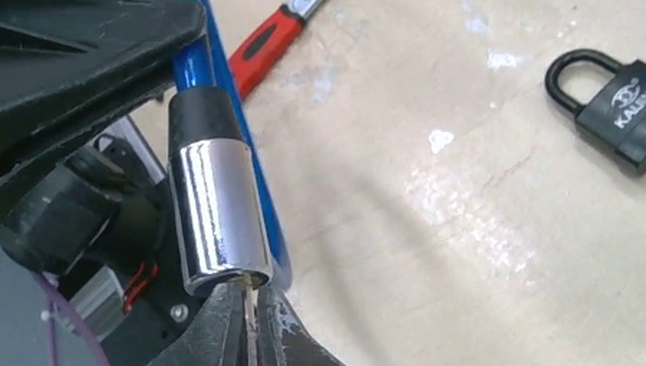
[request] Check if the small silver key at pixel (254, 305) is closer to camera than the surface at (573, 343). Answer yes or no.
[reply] Yes
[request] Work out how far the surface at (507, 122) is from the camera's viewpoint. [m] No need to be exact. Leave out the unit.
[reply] 0.43
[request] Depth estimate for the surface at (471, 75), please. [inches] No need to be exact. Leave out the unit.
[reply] 18
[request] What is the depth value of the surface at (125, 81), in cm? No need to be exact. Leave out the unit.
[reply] 18
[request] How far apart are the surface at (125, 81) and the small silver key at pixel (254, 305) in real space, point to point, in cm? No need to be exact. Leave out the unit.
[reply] 9
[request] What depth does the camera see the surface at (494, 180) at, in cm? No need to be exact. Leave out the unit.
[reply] 42
